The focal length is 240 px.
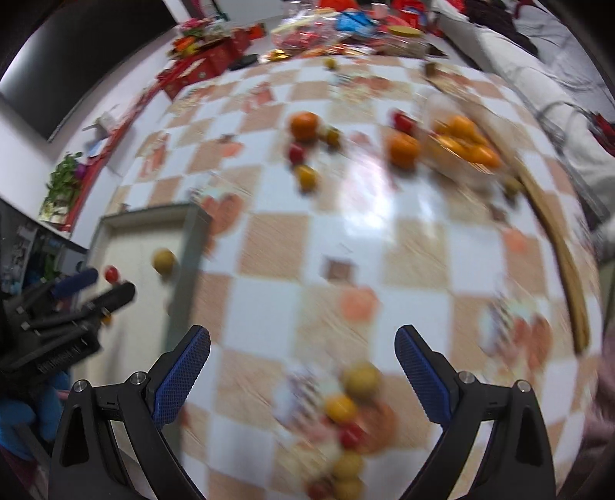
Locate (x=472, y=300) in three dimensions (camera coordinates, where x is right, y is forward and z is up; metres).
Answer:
(0.141, 0.157, -0.031)

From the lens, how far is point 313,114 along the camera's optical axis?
0.752 ft

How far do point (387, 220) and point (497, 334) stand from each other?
5.63 inches

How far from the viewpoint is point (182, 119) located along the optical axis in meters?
0.353

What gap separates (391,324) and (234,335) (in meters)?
0.131

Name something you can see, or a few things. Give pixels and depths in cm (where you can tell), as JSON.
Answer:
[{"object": "wooden strip", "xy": [561, 246]}, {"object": "box", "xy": [192, 246], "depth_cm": 21.0}]

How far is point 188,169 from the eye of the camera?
11.37 inches

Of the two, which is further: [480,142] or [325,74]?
[325,74]

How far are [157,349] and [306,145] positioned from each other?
0.279 metres

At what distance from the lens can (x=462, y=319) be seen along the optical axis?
0.155 metres

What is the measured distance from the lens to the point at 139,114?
1184 millimetres

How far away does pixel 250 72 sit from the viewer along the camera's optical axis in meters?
0.369

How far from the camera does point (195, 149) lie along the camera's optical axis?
0.302 m

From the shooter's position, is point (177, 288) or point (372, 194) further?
point (372, 194)

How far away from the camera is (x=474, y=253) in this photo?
0.169 m

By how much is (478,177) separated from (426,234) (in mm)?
75

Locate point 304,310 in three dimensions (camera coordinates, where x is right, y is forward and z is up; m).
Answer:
(0.003, 0.188, -0.038)
